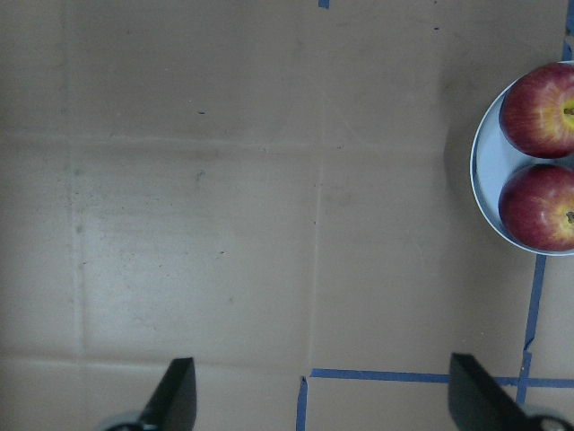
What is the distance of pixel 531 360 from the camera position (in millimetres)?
441

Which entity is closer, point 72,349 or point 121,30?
point 121,30

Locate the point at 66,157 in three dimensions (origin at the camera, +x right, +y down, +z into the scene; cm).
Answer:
(-22.6, -5.5, 41.5)

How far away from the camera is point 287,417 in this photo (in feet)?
1.491

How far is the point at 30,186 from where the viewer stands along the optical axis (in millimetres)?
420

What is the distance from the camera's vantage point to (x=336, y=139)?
40.9 centimetres

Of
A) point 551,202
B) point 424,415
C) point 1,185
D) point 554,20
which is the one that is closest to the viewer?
point 551,202

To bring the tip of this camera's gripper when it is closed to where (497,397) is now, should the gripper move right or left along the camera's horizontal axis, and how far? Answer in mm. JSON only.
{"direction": "right", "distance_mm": 47}

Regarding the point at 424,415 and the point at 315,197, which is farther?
the point at 424,415

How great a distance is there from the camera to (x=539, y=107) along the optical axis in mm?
335

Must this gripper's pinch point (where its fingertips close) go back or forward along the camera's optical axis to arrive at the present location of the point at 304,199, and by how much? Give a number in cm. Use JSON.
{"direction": "forward", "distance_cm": 25.9}

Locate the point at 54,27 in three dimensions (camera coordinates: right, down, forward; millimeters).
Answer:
(-229, -178, 396)

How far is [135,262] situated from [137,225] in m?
0.039

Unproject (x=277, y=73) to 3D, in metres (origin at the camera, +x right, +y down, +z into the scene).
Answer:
(-0.014, -0.135, 0.401)

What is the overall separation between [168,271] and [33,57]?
0.811 feet

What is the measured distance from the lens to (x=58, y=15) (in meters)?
0.395

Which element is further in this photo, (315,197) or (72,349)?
(72,349)

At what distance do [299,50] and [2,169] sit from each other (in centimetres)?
32.1

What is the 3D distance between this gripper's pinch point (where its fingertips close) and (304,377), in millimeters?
311

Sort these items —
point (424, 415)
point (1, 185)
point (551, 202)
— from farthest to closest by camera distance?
point (424, 415)
point (1, 185)
point (551, 202)

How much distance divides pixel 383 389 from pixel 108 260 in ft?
1.059

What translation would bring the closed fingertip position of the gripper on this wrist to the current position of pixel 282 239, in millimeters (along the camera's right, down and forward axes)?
(-21, -33, 265)

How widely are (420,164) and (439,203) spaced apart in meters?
0.044

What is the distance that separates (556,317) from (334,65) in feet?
1.140

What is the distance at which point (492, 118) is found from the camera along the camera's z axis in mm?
391

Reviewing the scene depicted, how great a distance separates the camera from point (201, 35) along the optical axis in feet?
1.300

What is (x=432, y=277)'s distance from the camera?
42.9 centimetres
